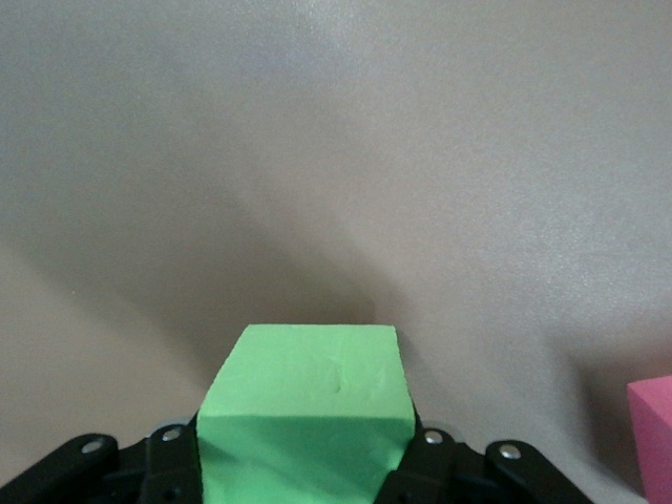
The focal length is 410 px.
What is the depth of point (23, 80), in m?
0.17
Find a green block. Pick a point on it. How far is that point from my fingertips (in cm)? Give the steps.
Where the fingertips would meet: at (313, 410), depth ~ 16.4 cm
Green block: at (307, 419), depth ~ 10.4 cm
Forward = object depth - fingertip depth = 10.4 - 16.4 = -6.0 cm
Right of the fingertips ~ 0.2 cm
Down from the fingertips ~ -2.0 cm
Total distance = sqrt(forward**2 + right**2 + down**2) = sqrt((-6.0)**2 + 0.2**2 + (-2.0)**2) = 6.3 cm
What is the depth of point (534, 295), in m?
0.17
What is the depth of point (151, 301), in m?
0.18
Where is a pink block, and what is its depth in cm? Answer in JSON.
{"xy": [649, 396], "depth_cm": 16.4}
